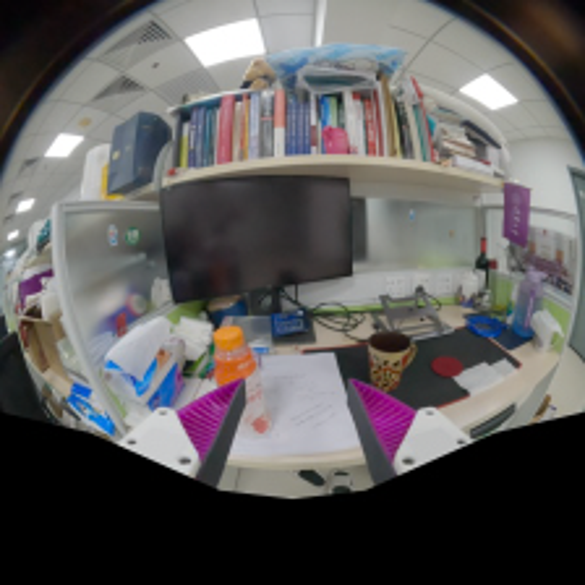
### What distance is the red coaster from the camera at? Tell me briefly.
45.8 cm, roughly.

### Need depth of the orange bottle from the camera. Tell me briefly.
About 30.3 cm from the camera.

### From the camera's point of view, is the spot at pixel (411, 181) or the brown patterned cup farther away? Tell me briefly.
The spot at pixel (411, 181), by depth.

